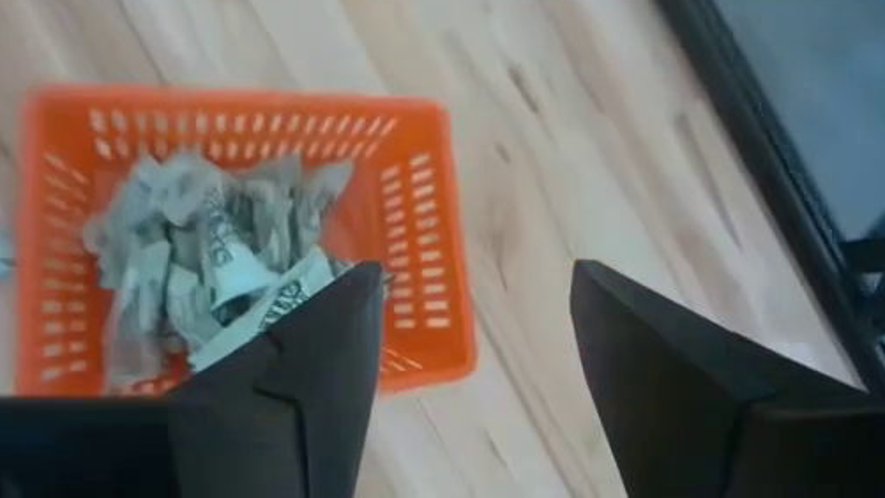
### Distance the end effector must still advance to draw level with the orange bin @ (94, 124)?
Around 4.2 in

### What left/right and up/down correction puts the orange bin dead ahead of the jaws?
5.1 in left, 0.1 in up

